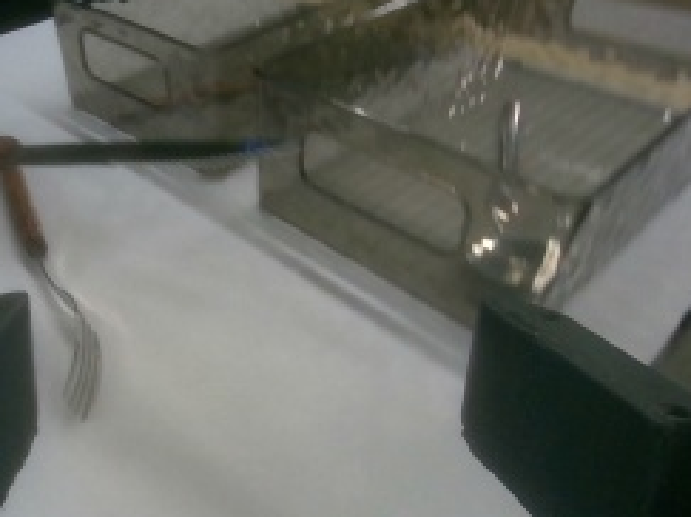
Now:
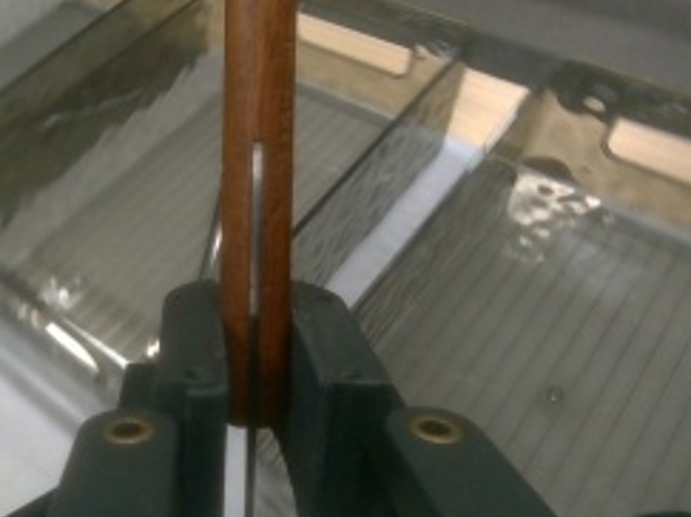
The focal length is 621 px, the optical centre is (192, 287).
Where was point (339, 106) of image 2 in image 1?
[610, 96]
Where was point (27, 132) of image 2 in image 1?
[345, 37]
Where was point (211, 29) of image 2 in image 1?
[477, 16]
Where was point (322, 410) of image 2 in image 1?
on the gripper
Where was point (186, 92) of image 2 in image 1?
[450, 66]
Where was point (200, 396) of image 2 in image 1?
on the gripper
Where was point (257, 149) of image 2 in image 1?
moved
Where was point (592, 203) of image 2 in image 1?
out of view
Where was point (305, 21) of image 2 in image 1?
[585, 6]
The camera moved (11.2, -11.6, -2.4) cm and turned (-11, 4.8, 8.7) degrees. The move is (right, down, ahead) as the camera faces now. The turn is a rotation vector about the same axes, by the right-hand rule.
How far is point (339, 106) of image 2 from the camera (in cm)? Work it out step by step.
Same point in image 1: (610, 96)
Lens distortion: small
Without the rotation = (610, 96) rotated by (11, -4.8, -8.7) degrees = (528, -92)
Parallax in y = -92 - 106 = -198 px
Pixels from centre = -92 - 287 = -379 px
Depth = (focal length · move down - pixels from centre · move ahead) / parallax = (621 · (-11.6) - (-379) · (-2.4)) / (-198) = (-7203.6 - 909.6) / (-198) = -8113.2 / (-198) = 41.0 cm
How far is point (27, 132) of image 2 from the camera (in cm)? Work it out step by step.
Same point in image 1: (345, 37)
Lens distortion: small
Without the rotation = (345, 37) rotated by (11, -4.8, -8.7) degrees = (252, -129)
Parallax in y = -129 - 132 = -261 px
Pixels from centre = -129 - 287 = -416 px
Depth = (focal length · move down - pixels from centre · move ahead) / parallax = (621 · (-11.6) - (-416) · (-2.4)) / (-261) = (-7203.6 - 998.4) / (-261) = -8202 / (-261) = 31.4 cm
